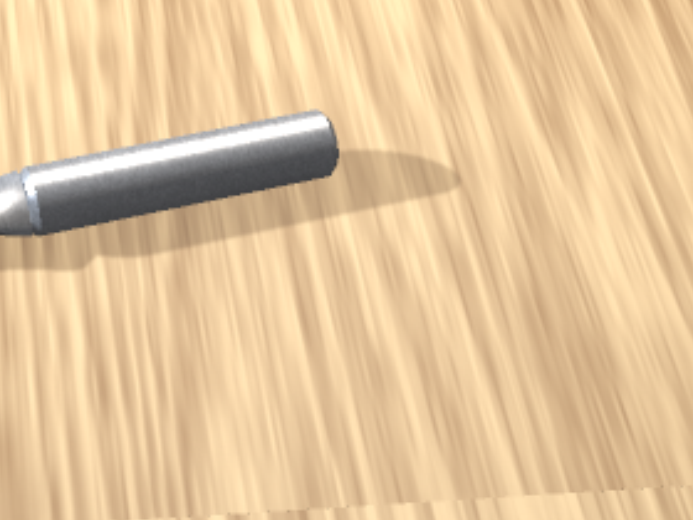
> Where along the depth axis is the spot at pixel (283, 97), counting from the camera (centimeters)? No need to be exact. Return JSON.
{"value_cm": 35}
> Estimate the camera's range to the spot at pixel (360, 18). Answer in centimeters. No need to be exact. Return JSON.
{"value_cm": 37}
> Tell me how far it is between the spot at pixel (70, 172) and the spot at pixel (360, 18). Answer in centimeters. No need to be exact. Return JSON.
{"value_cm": 8}
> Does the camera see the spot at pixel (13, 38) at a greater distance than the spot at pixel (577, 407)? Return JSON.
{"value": true}
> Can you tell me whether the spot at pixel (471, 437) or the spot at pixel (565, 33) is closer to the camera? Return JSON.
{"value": "spot at pixel (471, 437)"}
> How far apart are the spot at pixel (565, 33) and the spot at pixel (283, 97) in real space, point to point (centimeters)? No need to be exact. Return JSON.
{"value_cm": 6}
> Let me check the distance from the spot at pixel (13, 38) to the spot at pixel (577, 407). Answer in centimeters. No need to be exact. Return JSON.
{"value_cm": 13}
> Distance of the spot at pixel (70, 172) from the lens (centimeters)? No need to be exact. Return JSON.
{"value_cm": 32}
